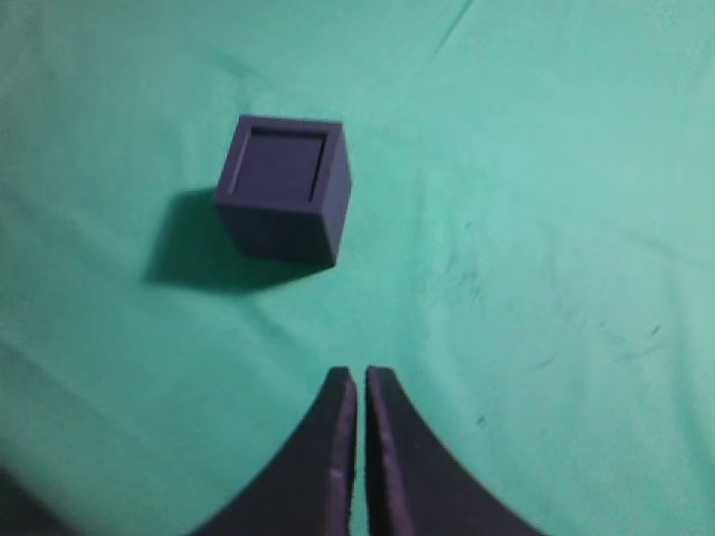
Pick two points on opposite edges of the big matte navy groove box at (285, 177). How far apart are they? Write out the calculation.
Actual size ≈ 11.0 cm
Edge pixels: (272, 258), (295, 119)
Apparent size = √((295 - 272)² + (258 - 119)²) = 141 px
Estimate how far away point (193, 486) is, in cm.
37.0
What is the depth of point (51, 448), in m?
0.391
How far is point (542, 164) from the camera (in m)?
0.473
